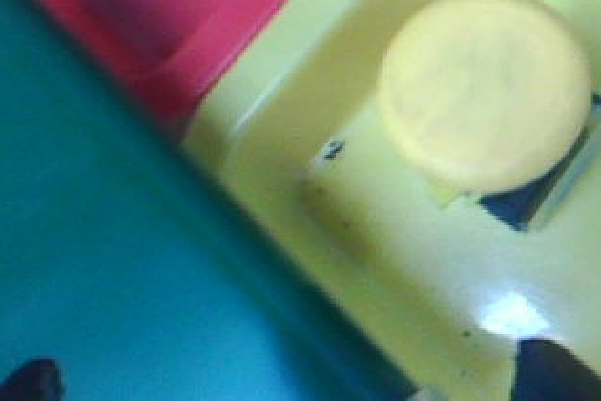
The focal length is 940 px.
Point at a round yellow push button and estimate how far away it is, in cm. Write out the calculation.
Location: (485, 71)
Edge pixels: (392, 136), (578, 43)
Size in pixels = √((578 - 392)² + (136 - 43)²) = 208 px
True size ≈ 3.6 cm
Distance = focal length × true size / size in pixels = 940 × 3.6 / 208 = 16.3 cm
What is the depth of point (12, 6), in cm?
21.8
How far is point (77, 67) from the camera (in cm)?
21.1
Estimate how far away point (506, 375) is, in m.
0.233
